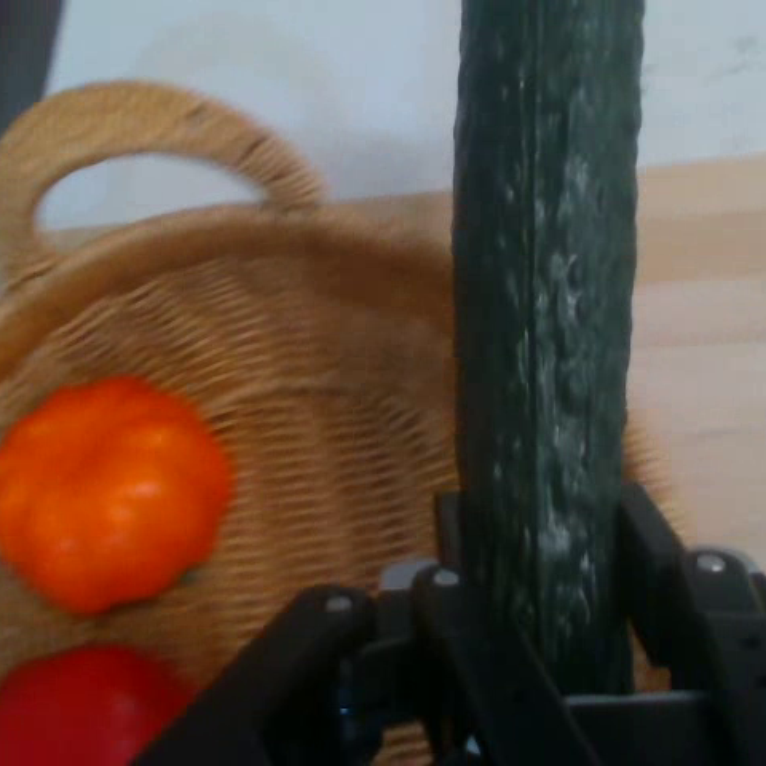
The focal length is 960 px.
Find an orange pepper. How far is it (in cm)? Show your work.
Pixel: (104, 485)
Edges: (13, 569), (200, 419)
Apparent span = √((200 - 13)² + (569 - 419)²) = 240 px
Real span ≈ 7.3 cm
Distance from the camera = focal length × real span / apparent span = 960 × 7.3 / 240 = 29.2 cm
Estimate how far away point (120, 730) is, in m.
0.282
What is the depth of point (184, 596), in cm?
33.0
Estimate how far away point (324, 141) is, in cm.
37.3
